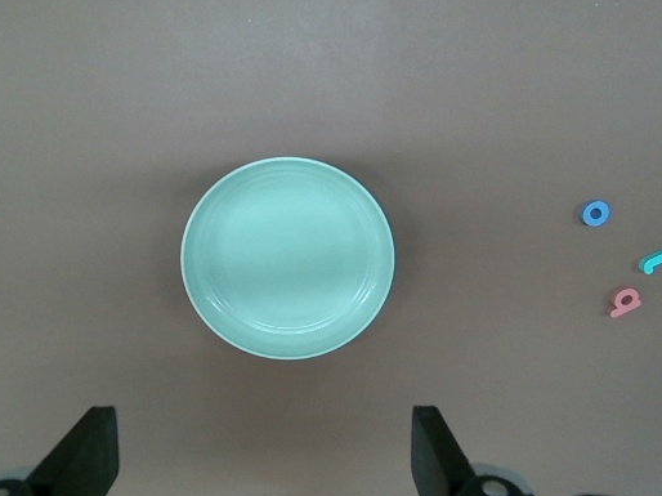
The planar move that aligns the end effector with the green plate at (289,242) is 0.002 m to the right and 0.021 m up.
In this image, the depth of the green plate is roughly 0.479 m.
